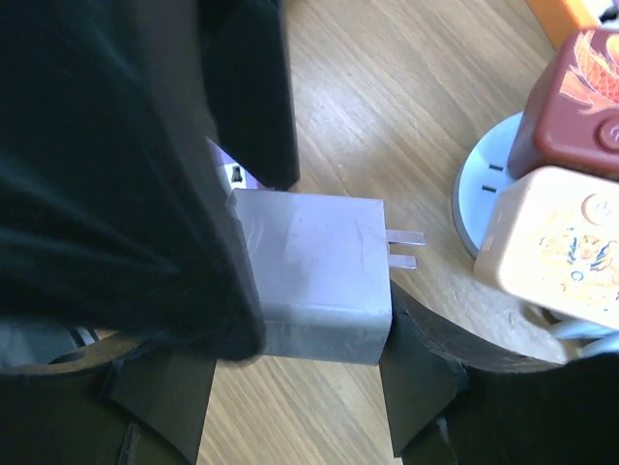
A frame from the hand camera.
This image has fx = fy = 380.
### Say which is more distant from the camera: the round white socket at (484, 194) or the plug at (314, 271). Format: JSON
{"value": "round white socket"}

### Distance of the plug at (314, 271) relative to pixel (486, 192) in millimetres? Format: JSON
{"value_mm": 147}

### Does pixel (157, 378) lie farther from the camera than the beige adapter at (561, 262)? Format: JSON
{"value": false}

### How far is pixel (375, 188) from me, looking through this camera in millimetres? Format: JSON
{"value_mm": 262}

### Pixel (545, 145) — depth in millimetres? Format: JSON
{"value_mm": 162}

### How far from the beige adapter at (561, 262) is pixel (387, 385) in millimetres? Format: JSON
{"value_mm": 93}

